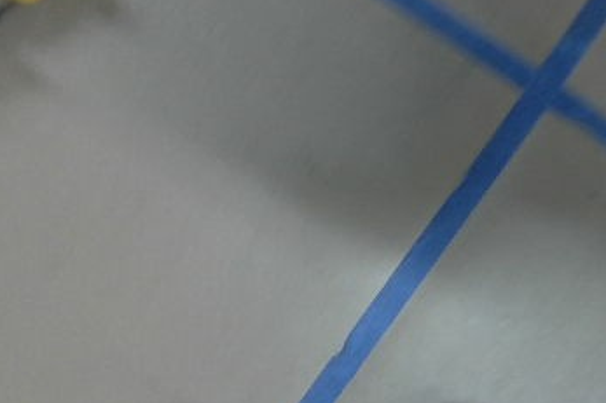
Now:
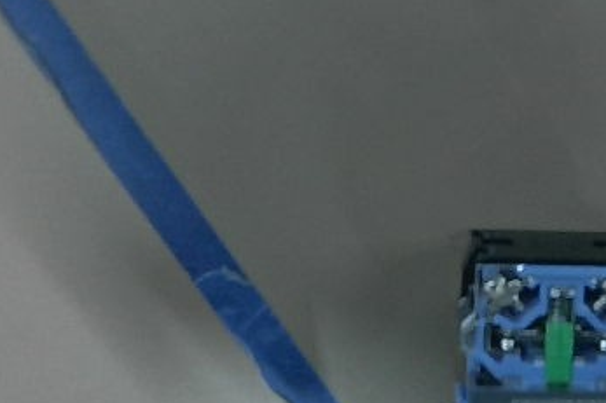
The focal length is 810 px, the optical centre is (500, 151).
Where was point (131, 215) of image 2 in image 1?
out of view
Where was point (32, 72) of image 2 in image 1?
out of view
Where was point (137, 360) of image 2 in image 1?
out of view
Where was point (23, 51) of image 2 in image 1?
out of view
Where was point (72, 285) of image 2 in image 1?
out of view
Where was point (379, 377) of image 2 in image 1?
out of view
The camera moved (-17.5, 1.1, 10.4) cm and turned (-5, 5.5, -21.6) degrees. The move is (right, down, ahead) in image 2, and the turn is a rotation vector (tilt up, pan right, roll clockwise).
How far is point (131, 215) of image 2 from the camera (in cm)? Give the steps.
In image 1: out of view, so can't triangulate
Depth by eye ≈ 16.9 cm
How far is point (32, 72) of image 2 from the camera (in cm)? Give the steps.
In image 1: out of view, so can't triangulate
Depth by eye ≈ 16.4 cm
